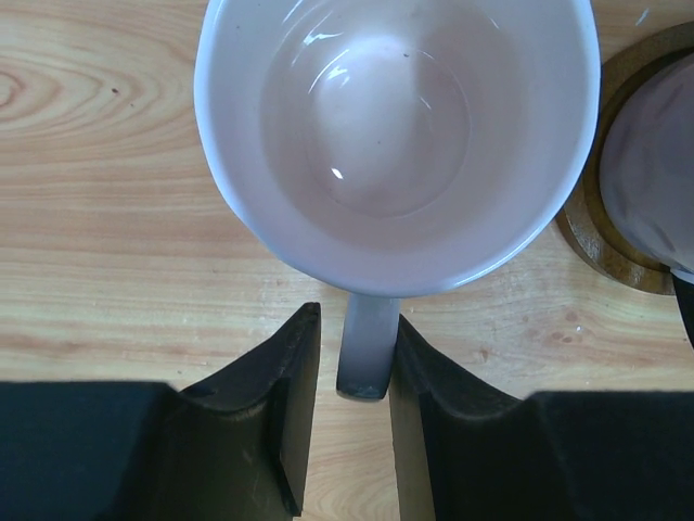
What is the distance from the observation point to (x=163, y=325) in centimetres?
20.7

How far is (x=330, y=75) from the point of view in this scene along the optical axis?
0.118 m

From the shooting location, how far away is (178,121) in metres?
0.186

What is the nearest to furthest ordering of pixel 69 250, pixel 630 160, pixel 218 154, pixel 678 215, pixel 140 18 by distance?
1. pixel 218 154
2. pixel 678 215
3. pixel 630 160
4. pixel 140 18
5. pixel 69 250

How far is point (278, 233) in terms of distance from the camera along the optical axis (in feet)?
0.319

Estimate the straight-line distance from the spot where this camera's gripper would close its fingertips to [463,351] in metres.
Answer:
0.079

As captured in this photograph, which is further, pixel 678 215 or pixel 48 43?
pixel 48 43

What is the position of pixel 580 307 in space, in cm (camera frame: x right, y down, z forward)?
(10.6, 2.0, 19.6)

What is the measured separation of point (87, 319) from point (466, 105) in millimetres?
200

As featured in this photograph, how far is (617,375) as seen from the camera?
7.96 inches

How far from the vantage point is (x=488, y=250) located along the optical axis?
9.4cm

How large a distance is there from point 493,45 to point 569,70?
0.87 inches

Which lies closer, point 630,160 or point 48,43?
point 630,160

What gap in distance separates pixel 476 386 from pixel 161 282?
16.9 cm

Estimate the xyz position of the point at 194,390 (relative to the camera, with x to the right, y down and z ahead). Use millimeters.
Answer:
(-29, 23, 76)

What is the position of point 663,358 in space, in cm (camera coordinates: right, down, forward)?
(14.8, 4.5, 19.9)

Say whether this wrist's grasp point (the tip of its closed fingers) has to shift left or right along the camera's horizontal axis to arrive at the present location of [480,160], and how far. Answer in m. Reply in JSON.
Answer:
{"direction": "right", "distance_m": 0.035}

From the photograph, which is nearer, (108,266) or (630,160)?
(630,160)

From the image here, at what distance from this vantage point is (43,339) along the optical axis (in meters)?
0.211

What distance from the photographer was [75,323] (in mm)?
209

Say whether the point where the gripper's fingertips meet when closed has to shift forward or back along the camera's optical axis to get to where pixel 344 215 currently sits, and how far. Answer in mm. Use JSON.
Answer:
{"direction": "back", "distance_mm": 28}

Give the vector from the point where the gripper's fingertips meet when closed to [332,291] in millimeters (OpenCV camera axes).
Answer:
(-9, -6, 51)

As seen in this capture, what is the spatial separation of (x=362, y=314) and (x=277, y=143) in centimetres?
5.1

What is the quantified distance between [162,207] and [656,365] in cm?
24.5

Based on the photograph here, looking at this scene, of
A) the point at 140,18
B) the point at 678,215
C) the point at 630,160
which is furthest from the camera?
the point at 140,18

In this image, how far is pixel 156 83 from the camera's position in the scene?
183 mm
